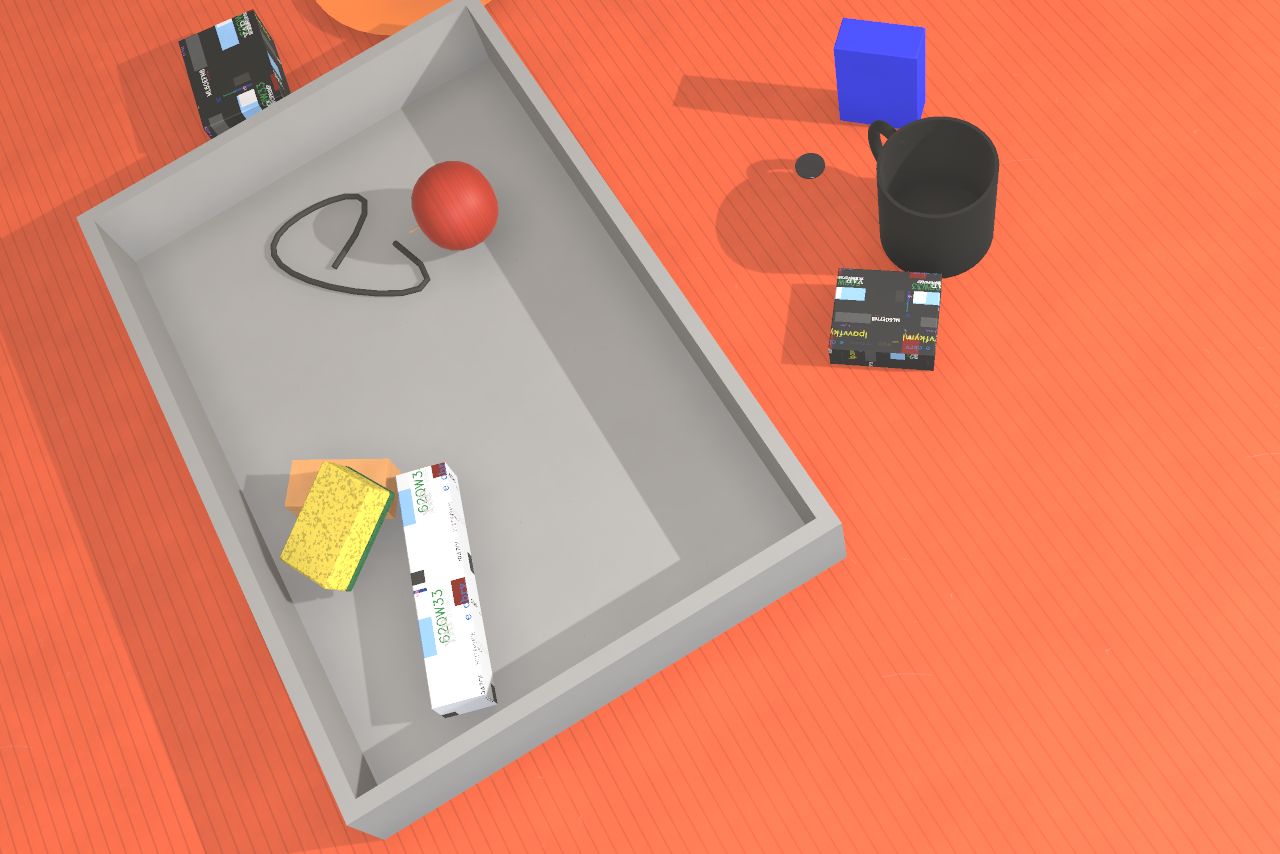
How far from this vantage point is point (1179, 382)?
3.469 feet

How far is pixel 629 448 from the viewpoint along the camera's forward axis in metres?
1.116

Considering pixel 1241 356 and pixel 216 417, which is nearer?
pixel 1241 356

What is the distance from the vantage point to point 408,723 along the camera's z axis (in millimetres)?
1058

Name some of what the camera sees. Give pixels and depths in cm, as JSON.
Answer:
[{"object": "box", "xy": [885, 319], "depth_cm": 109.2}]

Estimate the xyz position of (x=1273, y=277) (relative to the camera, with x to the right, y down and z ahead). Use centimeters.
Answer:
(48.7, -11.5, 107.7)

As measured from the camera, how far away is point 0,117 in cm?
138.9

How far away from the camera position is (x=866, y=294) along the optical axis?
3.621 feet

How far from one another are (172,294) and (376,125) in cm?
24.0

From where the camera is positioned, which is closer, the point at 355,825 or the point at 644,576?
the point at 355,825

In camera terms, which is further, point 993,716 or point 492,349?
point 492,349

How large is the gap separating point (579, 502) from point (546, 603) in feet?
0.278

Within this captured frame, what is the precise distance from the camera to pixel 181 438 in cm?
111.1

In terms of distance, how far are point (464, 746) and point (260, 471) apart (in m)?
0.335

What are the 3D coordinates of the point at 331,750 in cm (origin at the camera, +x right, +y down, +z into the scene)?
(-21.7, 22.7, 98.5)

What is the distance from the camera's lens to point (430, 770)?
966mm

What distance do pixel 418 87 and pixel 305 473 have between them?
390 millimetres

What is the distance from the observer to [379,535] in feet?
3.693
